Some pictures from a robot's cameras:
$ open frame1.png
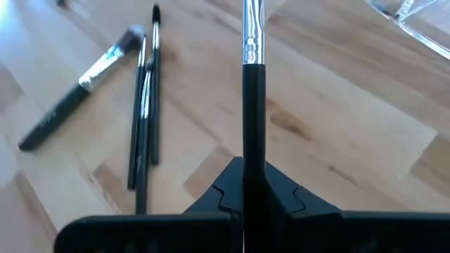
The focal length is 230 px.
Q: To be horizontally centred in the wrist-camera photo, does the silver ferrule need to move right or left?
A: right
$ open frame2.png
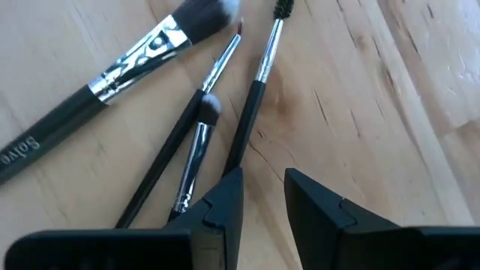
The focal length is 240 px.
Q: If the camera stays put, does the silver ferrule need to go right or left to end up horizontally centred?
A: right
